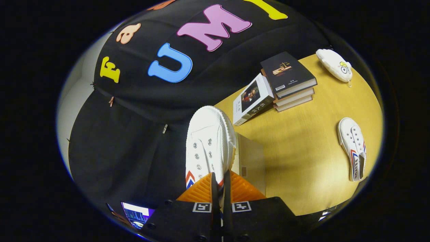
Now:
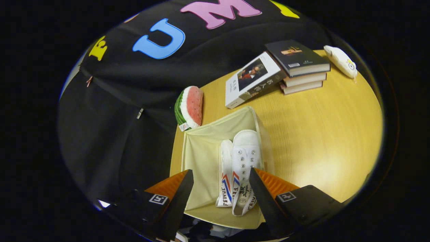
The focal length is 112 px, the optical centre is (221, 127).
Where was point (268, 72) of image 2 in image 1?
[260, 96]
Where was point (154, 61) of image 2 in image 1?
[171, 84]
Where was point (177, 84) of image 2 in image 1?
[195, 102]
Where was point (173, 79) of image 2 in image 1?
[191, 99]
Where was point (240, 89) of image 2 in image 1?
[242, 110]
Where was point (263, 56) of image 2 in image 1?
[258, 77]
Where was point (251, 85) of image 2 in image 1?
[249, 108]
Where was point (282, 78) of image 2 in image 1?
[272, 100]
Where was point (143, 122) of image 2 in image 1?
[169, 136]
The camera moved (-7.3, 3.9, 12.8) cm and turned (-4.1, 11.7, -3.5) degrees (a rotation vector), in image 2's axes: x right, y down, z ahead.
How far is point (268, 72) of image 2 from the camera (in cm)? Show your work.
Same point in image 1: (260, 96)
Lens distortion: too large to triangulate
Estimated depth ≈ 30.1 cm
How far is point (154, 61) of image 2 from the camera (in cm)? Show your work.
Same point in image 1: (171, 84)
Lens distortion: too large to triangulate
Estimated depth ≈ 53.9 cm
